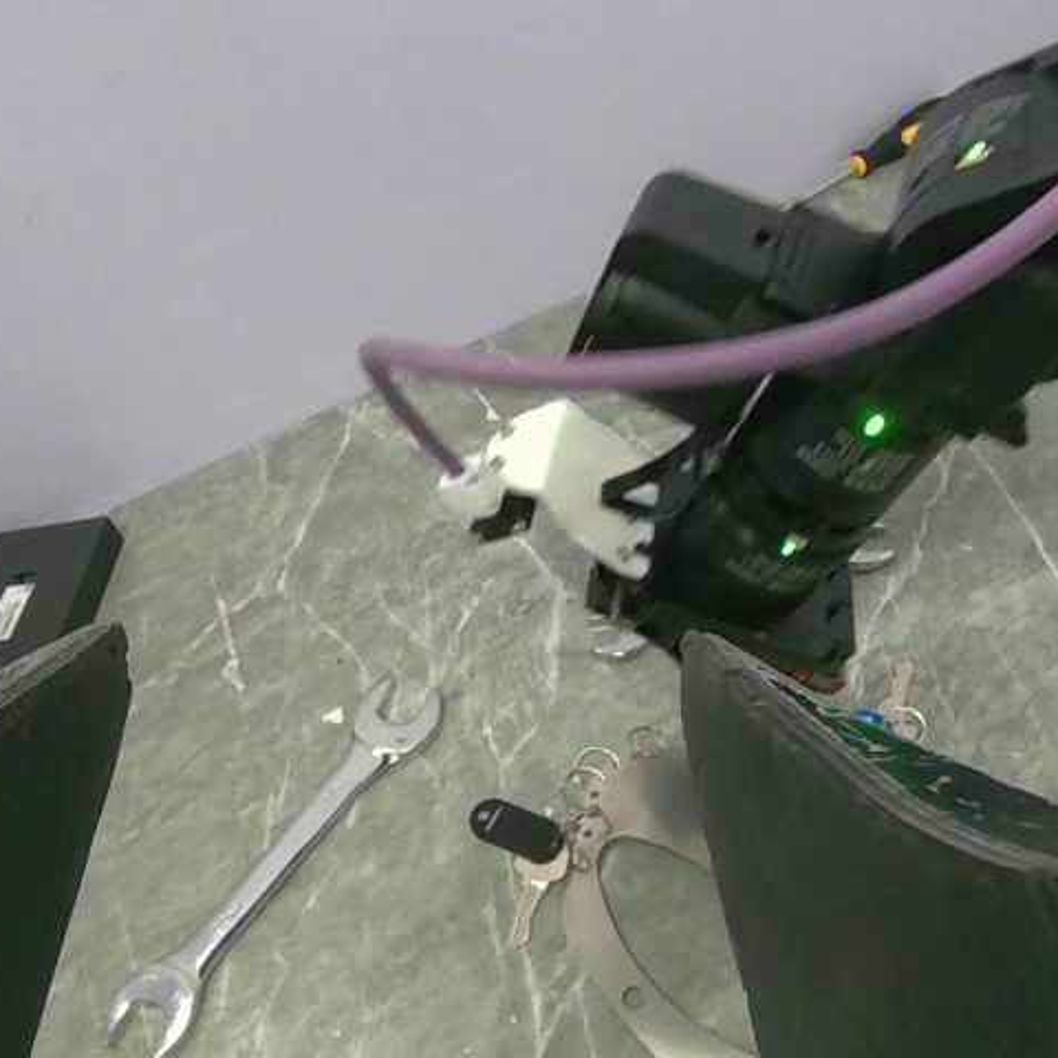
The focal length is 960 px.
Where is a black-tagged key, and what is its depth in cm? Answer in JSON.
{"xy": [510, 827], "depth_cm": 44.7}
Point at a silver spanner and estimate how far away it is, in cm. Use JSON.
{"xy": [166, 981], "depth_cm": 44.4}
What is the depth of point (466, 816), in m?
0.469
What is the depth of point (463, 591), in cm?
57.0
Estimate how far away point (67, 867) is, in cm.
12.5
